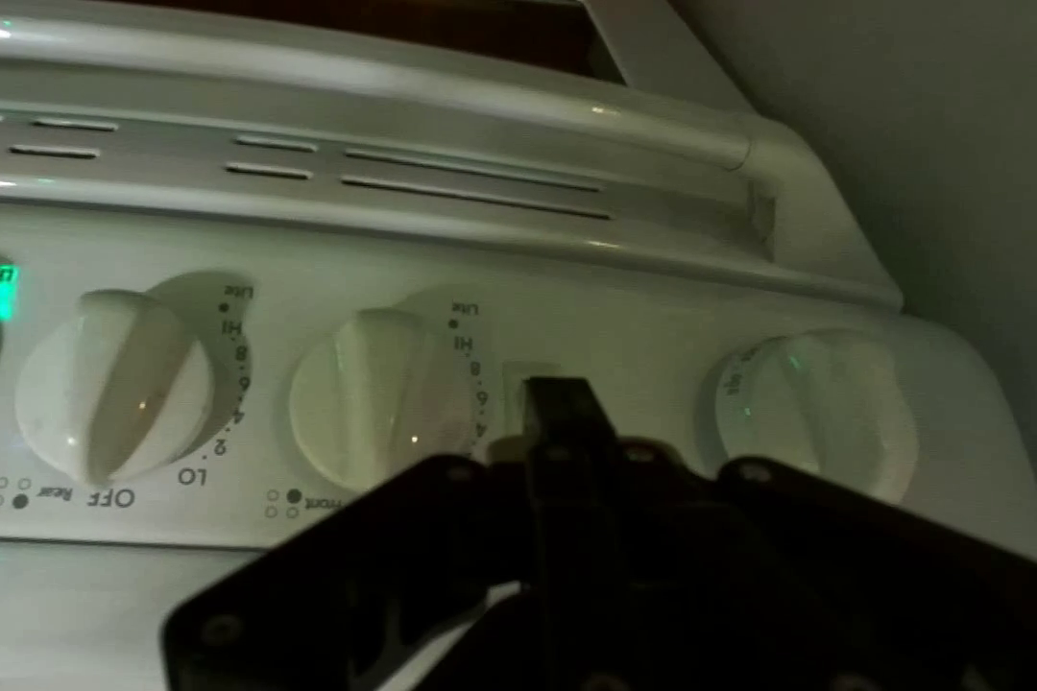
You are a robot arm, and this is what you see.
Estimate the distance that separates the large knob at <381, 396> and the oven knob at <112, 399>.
About 3 inches apart.
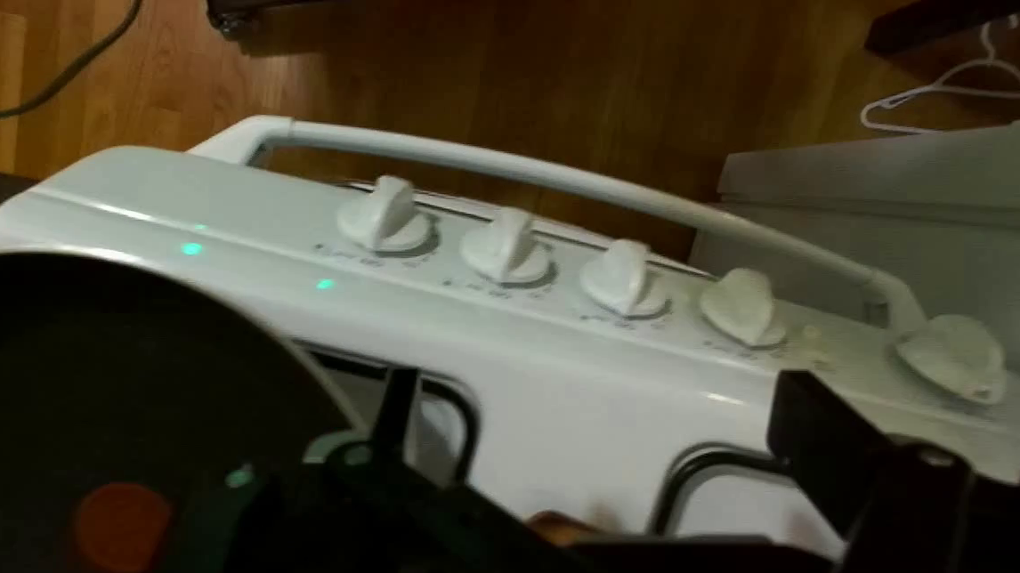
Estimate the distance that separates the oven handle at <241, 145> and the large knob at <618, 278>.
About 11 inches apart.
